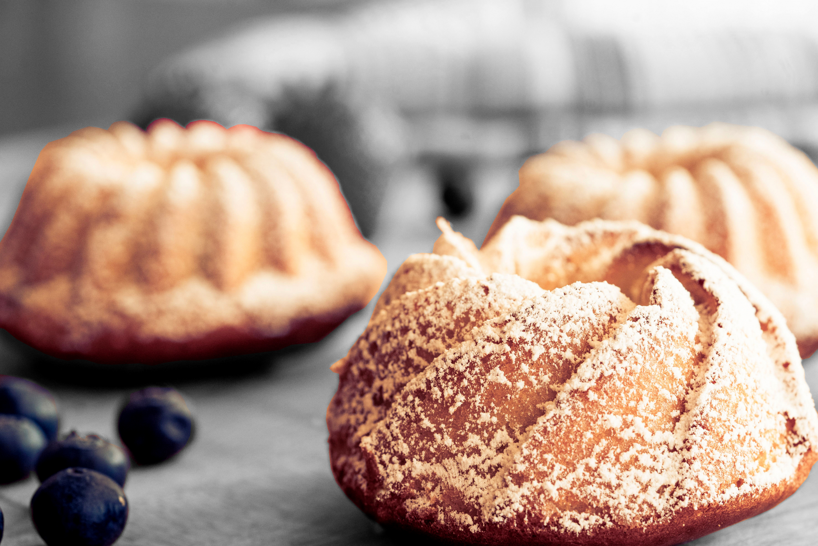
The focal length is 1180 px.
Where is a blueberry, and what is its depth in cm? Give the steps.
Position in the image: (83, 457)
Opposite edges: (40, 454), (129, 462)
Apparent span = √((129 - 40)² + (462 - 454)²) = 89 px
Actual span ≈ 1.6 cm
Distance from the camera = focal length · actual span / apparent span = 1180 · 1.6 / 89 = 21.2 cm
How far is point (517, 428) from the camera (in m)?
0.176
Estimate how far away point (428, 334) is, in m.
0.187
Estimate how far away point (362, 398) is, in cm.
19.5
